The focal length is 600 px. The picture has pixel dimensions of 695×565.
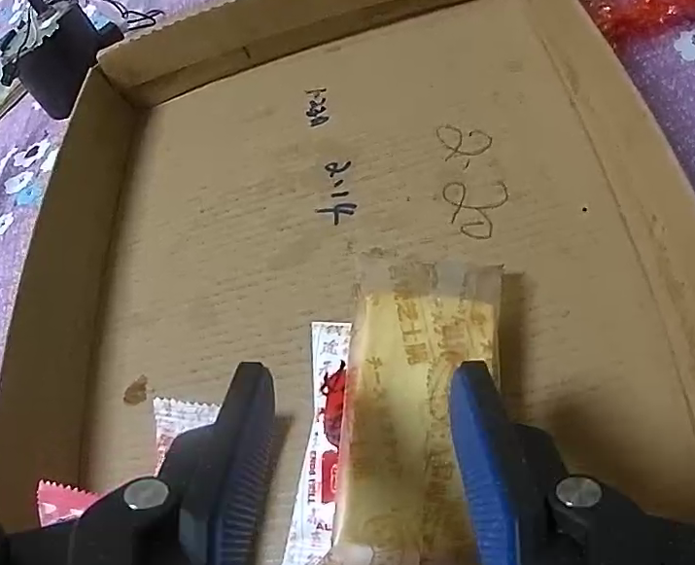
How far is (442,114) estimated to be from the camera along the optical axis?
212 millimetres

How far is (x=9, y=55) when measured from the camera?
0.295 metres

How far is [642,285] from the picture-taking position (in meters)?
0.157

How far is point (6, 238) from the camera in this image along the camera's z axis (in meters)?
0.279

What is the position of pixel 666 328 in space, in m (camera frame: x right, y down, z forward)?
(0.087, 0.014, 0.148)

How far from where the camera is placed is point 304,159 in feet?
0.733

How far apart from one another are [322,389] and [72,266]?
0.404 ft

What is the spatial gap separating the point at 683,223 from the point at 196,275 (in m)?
0.162

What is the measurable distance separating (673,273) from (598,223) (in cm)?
3.5

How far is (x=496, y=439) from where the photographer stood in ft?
0.308

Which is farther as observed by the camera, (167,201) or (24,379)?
(167,201)

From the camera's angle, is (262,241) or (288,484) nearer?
(288,484)

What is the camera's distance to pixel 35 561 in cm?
7.2

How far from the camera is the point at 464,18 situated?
236mm

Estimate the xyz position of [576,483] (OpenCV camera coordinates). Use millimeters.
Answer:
(34, 31, 81)

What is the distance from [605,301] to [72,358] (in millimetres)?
183
